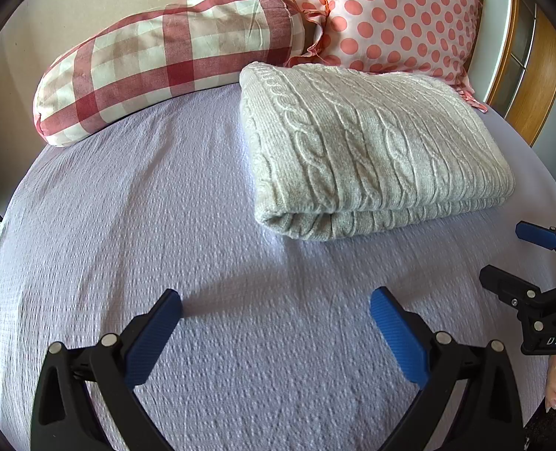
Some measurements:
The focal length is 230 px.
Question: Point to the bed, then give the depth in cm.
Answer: <137, 216>, 14.5 centimeters

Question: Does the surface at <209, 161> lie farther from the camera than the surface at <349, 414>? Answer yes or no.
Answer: Yes.

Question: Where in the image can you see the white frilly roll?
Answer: White frilly roll not visible.

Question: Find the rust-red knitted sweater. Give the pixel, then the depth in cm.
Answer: Not found.

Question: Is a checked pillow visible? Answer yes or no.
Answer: Yes.

